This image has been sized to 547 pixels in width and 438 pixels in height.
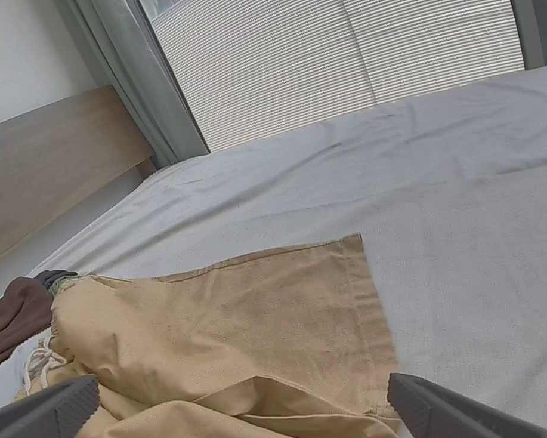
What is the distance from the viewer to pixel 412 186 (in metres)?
0.418

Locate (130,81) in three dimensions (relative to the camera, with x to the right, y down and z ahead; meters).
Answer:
(-0.609, -0.600, 1.179)

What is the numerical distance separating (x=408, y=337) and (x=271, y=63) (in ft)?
3.691

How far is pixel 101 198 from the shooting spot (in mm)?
1147

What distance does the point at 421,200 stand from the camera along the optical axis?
0.378 metres

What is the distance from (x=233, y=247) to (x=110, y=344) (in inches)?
9.24

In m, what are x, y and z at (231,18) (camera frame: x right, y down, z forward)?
(-0.152, -0.785, 1.074)

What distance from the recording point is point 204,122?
1.315m

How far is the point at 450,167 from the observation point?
0.422 m

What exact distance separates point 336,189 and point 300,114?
74.9 centimetres

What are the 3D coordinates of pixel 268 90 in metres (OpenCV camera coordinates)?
(-0.015, -0.503, 1.159)

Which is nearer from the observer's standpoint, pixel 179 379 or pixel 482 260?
pixel 179 379

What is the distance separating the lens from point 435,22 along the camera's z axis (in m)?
0.853

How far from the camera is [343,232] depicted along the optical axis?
38.3 cm

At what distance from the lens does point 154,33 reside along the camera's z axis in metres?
1.193

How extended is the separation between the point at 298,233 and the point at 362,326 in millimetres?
196

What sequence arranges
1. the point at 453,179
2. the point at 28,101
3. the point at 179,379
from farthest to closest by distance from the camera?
1. the point at 28,101
2. the point at 453,179
3. the point at 179,379

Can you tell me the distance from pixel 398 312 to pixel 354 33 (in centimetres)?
102.9

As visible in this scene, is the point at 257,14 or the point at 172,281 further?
the point at 257,14

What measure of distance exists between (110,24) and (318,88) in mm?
896

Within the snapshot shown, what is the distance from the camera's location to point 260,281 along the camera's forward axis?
0.353 metres

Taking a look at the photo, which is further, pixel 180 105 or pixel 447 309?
pixel 180 105

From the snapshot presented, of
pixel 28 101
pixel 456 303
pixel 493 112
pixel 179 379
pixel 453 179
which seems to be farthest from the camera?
pixel 28 101
